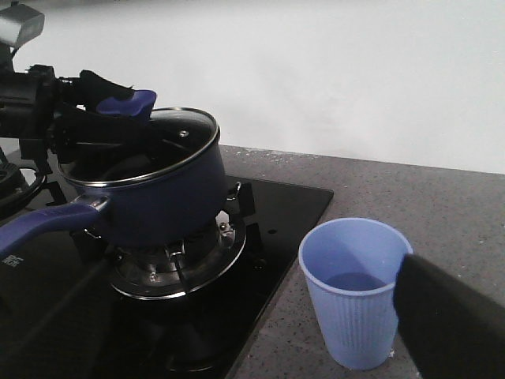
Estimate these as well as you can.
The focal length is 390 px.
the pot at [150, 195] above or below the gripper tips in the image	Above
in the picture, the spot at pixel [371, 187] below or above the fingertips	Above
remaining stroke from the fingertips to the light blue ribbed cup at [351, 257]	18.6cm
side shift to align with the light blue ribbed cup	Right by 8.3cm
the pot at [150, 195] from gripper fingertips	26.0cm
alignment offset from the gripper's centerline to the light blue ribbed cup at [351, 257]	Right by 8.3cm / down by 10.5cm
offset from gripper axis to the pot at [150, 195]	Left by 9.5cm / down by 6.7cm
